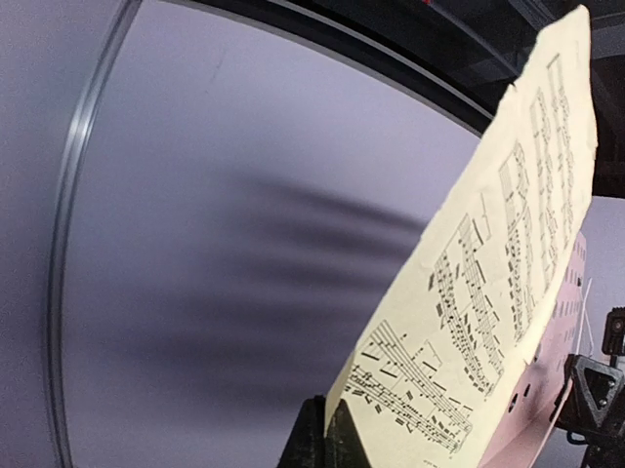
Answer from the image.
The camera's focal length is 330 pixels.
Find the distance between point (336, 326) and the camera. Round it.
Its depth is about 25 inches.
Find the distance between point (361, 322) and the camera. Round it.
Its depth is about 26 inches.
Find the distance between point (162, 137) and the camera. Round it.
Its depth is about 18 inches.
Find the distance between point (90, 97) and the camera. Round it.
Its depth is about 15 inches.
